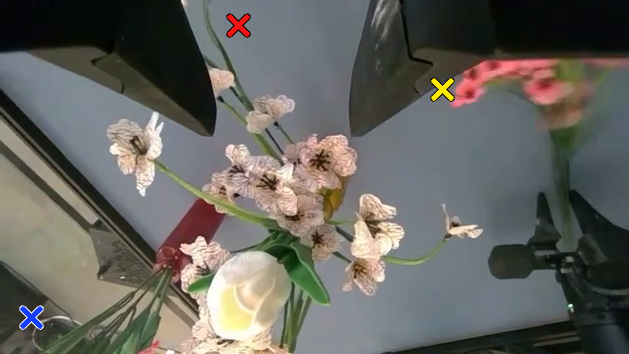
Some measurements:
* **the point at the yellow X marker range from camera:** 0.37 m.
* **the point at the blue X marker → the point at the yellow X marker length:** 3.06 m.
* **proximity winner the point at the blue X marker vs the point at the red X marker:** The point at the red X marker.
